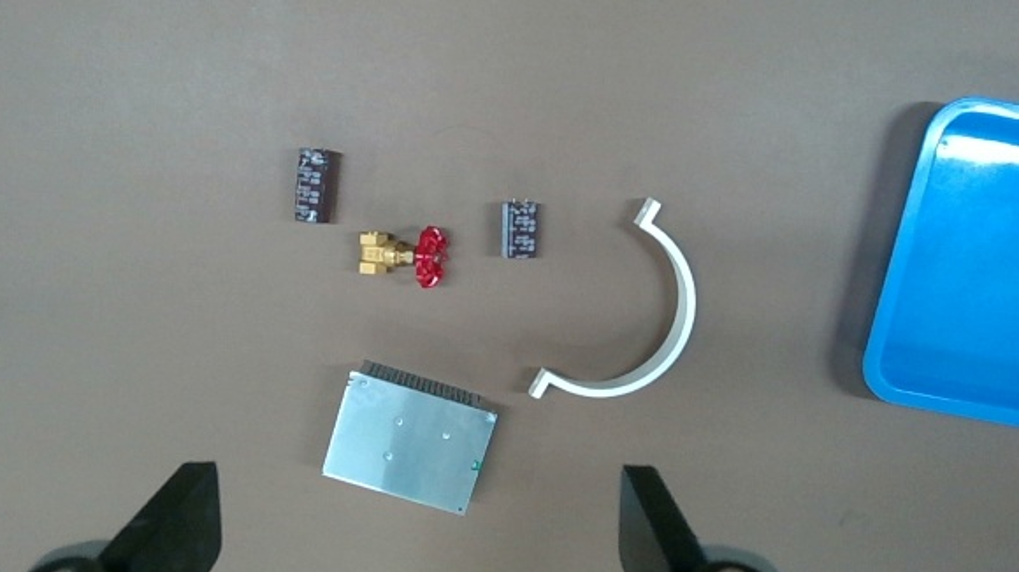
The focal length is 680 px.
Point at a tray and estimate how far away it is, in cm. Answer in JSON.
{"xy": [942, 348], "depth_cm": 60.0}
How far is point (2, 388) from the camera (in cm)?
61.8
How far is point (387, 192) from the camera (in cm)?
59.2
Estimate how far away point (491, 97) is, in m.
0.580
